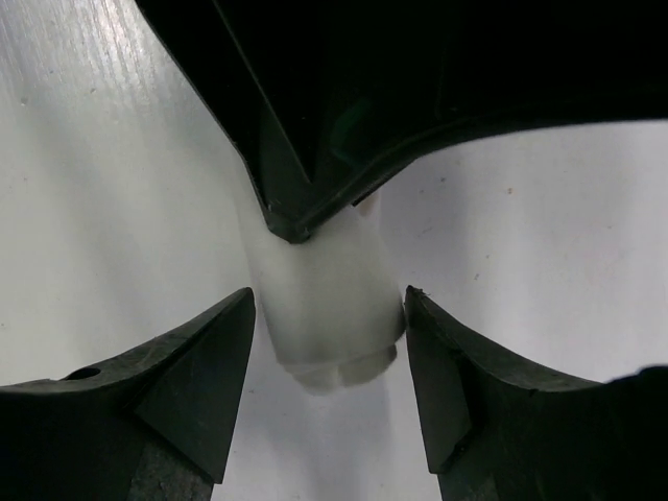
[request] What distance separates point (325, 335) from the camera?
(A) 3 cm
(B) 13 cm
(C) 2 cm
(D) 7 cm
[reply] B
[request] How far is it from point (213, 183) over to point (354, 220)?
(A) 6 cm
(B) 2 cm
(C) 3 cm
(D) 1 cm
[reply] A
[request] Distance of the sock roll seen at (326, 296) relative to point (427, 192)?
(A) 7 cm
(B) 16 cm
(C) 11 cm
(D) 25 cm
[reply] A
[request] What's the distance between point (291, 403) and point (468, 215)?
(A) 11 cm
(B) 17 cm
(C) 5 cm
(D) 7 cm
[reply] A
